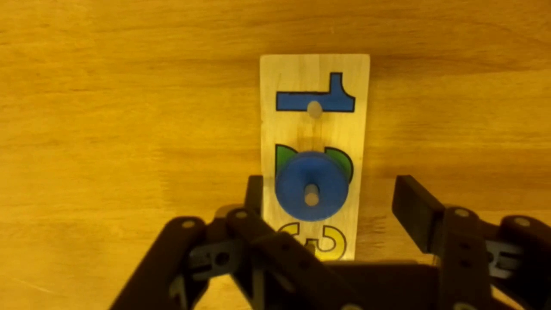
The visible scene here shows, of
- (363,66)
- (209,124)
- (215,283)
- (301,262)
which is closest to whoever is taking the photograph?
(301,262)

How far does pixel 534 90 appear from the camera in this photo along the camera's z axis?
0.516 ft

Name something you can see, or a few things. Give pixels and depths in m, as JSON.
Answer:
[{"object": "board", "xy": [358, 77], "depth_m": 0.160}, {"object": "green number", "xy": [283, 156], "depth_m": 0.175}, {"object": "peg", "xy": [312, 197], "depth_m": 0.156}]

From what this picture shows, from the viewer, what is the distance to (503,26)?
150 mm

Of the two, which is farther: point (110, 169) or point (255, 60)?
point (110, 169)

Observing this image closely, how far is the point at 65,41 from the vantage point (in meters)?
0.174

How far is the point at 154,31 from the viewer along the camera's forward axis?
0.551 ft

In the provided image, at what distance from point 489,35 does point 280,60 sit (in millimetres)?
101

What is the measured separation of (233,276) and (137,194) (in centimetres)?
10.8

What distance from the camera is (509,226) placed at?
11.4 cm

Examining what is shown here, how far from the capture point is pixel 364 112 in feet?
0.538

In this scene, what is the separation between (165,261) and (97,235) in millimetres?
148

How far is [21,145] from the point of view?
0.643 feet

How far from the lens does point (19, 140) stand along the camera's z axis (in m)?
0.195

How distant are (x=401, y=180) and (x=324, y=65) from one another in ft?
0.227

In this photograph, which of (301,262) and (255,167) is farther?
(255,167)

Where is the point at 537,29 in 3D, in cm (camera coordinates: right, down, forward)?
(12.3, -6.0, 14.9)

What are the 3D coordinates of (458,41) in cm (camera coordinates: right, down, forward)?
(8.9, -5.6, 15.4)
